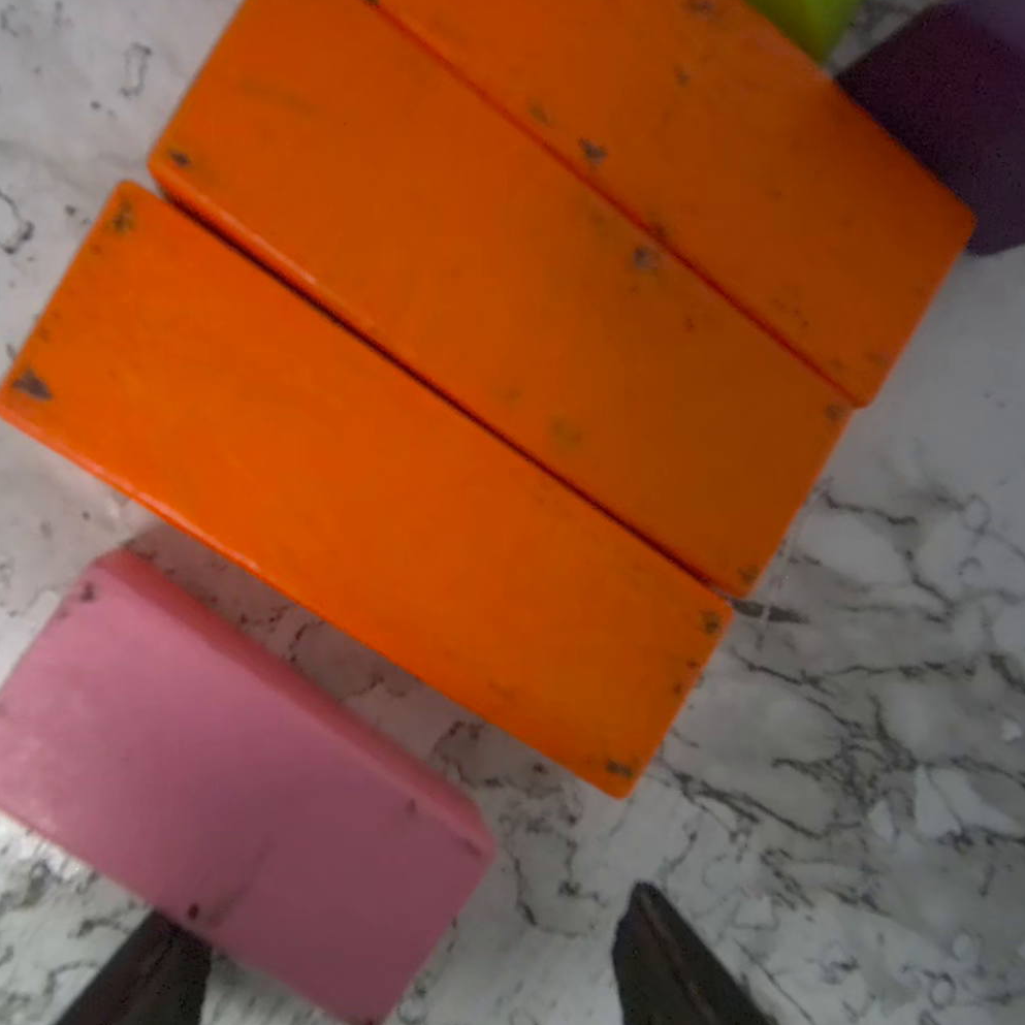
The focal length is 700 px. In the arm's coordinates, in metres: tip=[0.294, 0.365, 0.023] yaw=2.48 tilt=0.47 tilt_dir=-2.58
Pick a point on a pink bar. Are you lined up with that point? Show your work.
Pink bar: at (219, 785)
Going straight down, the gripper lands at: (427, 942)
Gap right in the image ≈ -0.027 m
Gap up in the image ≈ 0.025 m
Image right, in the arm's axes = (cos(yaw), sin(yaw)) = (cos(2.48), sin(2.48)) = (-0.789, 0.614)
Image up, in the arm's axes = (-sin(yaw), cos(yaw)) = (-0.614, -0.789)
Move = gap right * image right + gap up * image up = -0.027 * (-0.789, 0.614) + 0.025 * (-0.614, -0.789) = (0.006, -0.036) m
Target = tip + move = (0.294, 0.365) + (0.006, -0.036) = (0.300, 0.329) m
Distance to move = sqrt(0.006^2 + (-0.036)^2) = 0.036 m
Lined up (within 0.02 m)? 0.036 >= 0.02, so no
